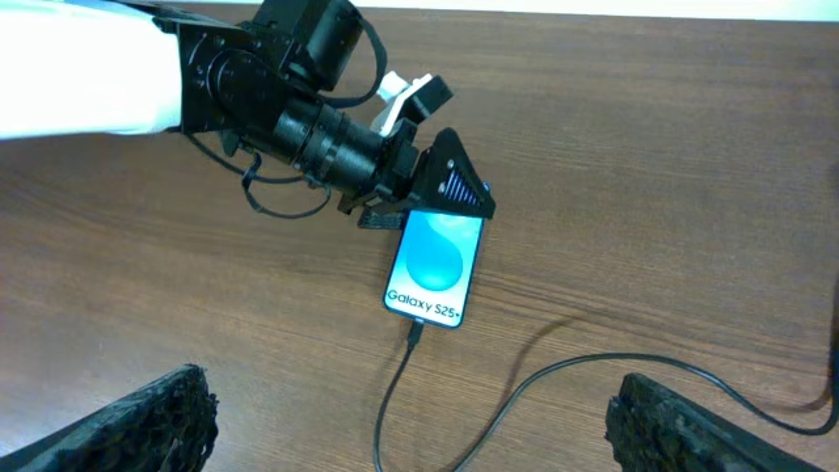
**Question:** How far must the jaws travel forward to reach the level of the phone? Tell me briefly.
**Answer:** The gripper's remaining advance to be level with the phone is 27.1 centimeters.

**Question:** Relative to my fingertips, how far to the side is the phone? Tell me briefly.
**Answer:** Taken left-right from the claw, the phone is located 0.8 centimeters right.

